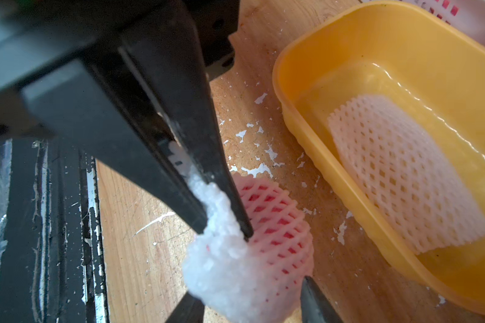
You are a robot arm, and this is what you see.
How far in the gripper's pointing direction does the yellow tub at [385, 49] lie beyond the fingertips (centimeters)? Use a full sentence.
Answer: The along-axis distance from the fingertips to the yellow tub works out to 20.9 cm.
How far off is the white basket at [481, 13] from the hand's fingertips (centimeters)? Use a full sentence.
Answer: The Euclidean distance from the gripper fingertips to the white basket is 25.4 cm.
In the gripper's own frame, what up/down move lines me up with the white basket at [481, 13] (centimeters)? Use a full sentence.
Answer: The TCP, moving up or down in the gripper's frame to center on the white basket at [481, 13], needs to go 11.9 cm up.
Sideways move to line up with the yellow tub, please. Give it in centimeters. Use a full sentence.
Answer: Seen from the wrist camera, the yellow tub is offset from the fingertips by 15.0 cm right.
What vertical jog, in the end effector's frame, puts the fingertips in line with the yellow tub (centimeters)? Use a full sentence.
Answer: On the wrist cam picture, the yellow tub is away from where the fingers aim, vertically, by 9.9 cm up.
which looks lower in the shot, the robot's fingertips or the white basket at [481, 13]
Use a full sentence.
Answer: In the shot, the robot's fingertips appear lower than the white basket at [481, 13].
